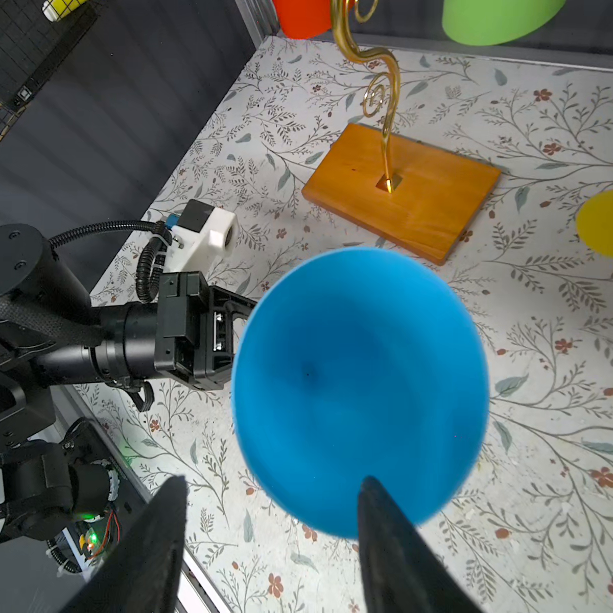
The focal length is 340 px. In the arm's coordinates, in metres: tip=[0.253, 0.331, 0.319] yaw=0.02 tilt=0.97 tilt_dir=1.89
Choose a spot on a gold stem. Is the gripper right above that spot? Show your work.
Gold stem: at (359, 56)
Spot straight below the gripper: (387, 477)
Error right in the picture ≈ 0.042 m (measured in the arm's xy plane; from this camera angle, the point appears left of the landing spot)
Error up in the picture ≈ 0.303 m
Picture right, in the arm's axes = (cos(yaw), sin(yaw)) = (cos(0.02), sin(0.02)) = (1.000, 0.020)
Picture up, in the arm's axes = (-sin(yaw), cos(yaw)) = (-0.020, 1.000)
Move = error right × picture right + error up × picture up = 0.042 × (1.000, 0.020) + 0.303 × (-0.020, 1.000) = (0.036, 0.304) m
Goal = tip + move = (0.253, 0.331) + (0.036, 0.304) = (0.289, 0.635) m
Length of the move = √(0.036² + 0.304²) = 0.306 m
Lined up (within 0.02 m)? 0.306 ≥ 0.02, so no
